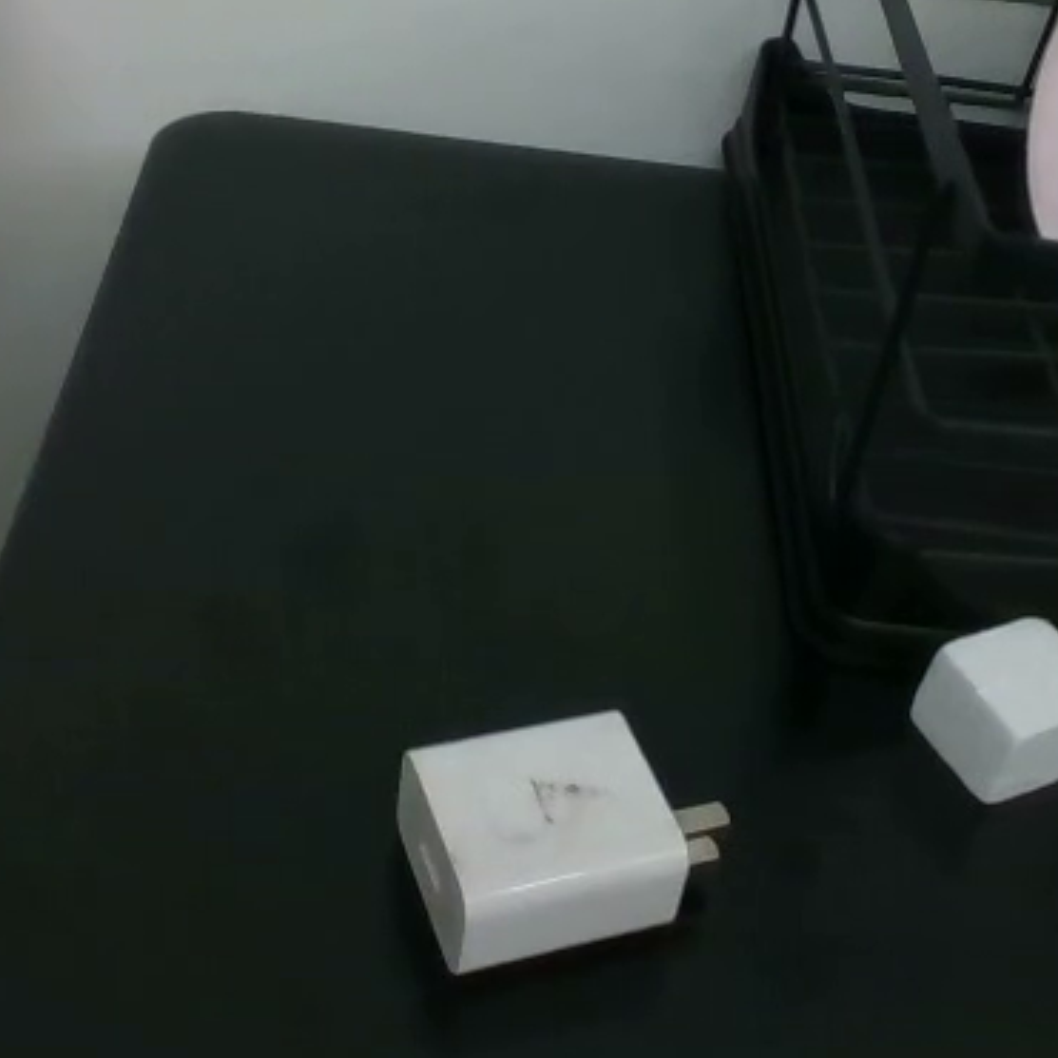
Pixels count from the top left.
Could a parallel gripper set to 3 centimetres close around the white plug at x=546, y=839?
no
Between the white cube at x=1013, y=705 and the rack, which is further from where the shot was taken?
the rack
